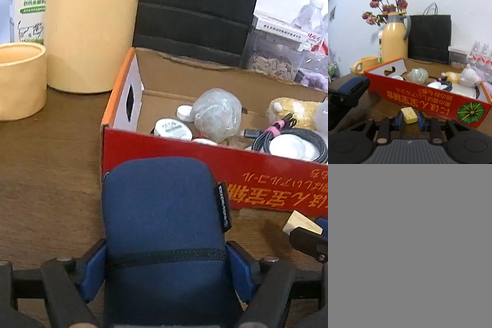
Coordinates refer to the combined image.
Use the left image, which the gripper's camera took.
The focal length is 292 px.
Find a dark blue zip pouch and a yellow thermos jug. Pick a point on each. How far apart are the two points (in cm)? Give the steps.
Dark blue zip pouch: at (165, 218), depth ~ 14.2 cm
Yellow thermos jug: at (93, 4), depth ~ 32.5 cm
Difference in the image plane ~ 26.3 cm
Depth difference = 32.5 - 14.2 = 18.3 cm
Straight-line distance = sqrt(difference in the image plane**2 + depth difference**2) = sqrt(26.3**2 + 18.3**2) = 32.0 cm
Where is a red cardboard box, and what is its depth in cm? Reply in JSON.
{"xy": [252, 187], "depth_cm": 24.9}
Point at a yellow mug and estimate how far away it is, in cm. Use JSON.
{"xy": [9, 89], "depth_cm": 29.6}
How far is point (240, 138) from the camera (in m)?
0.370
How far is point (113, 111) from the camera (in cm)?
23.2
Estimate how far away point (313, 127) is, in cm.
35.9
